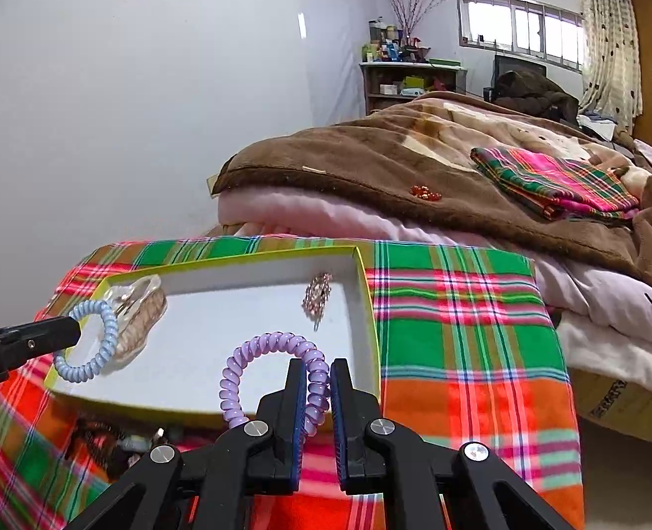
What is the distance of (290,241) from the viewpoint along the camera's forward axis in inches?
13.03

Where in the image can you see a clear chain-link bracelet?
[139,317]

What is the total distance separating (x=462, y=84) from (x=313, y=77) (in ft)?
3.75

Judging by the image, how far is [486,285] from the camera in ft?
0.84

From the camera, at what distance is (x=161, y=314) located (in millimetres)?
261

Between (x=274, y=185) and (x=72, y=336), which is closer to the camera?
(x=72, y=336)

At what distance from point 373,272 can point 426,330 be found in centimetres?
8.2

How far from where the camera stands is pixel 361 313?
231 millimetres

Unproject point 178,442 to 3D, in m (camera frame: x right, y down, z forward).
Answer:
(-0.098, 0.116, 0.159)

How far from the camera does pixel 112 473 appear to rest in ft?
0.43

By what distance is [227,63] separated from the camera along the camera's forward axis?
1.04m

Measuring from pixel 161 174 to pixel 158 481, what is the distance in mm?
1155

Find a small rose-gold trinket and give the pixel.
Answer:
[317,294]

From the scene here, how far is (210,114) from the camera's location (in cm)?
107.0

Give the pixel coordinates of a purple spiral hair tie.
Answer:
(267, 356)

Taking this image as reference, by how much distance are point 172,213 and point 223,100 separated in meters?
0.53

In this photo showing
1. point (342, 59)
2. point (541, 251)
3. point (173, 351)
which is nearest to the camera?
point (173, 351)

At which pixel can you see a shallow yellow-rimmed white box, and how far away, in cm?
(369, 307), 21.0 cm

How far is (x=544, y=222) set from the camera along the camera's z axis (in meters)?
0.41

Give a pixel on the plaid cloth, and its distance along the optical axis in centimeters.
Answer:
(455,336), 21.5 centimeters

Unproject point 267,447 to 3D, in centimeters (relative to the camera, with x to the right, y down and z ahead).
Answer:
(-1.5, 4.7, 6.7)

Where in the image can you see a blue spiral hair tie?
[93, 341]

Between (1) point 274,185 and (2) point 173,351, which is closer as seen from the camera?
(2) point 173,351
